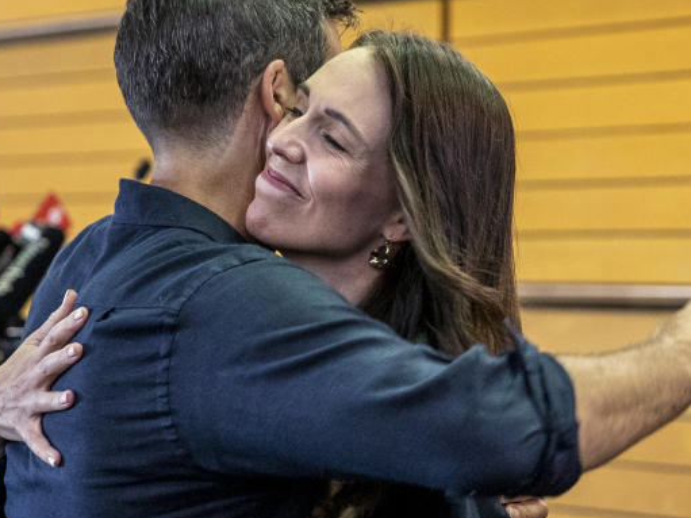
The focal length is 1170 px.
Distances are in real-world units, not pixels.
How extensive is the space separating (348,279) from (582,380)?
528 millimetres

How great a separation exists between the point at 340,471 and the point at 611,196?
8.02 feet

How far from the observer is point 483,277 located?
156 centimetres

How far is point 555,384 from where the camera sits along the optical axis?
3.79 feet

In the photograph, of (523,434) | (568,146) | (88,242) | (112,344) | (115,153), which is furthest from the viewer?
(115,153)

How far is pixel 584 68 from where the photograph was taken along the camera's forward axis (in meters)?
3.49

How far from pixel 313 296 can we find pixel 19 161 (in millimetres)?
3628

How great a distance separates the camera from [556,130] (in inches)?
139

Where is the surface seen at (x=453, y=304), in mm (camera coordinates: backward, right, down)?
(-1541, 142, 61)

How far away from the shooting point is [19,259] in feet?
9.51

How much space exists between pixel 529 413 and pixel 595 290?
7.86 feet

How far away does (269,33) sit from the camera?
1625mm

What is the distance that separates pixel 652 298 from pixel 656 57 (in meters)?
0.69

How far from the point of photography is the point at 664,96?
3373mm

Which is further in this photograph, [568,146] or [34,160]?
[34,160]

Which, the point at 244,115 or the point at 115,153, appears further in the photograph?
the point at 115,153

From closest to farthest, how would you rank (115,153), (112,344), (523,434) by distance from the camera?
(523,434) < (112,344) < (115,153)

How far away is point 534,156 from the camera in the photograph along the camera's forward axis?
357 centimetres

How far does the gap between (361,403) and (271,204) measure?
48 cm

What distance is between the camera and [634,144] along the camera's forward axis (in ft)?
11.2

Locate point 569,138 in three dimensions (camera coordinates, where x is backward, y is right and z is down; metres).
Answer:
(-3.52, 0.67, -0.36)

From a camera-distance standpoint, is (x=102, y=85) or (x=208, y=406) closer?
(x=208, y=406)

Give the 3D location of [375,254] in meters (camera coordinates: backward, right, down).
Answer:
(-1.61, 0.04, -0.01)
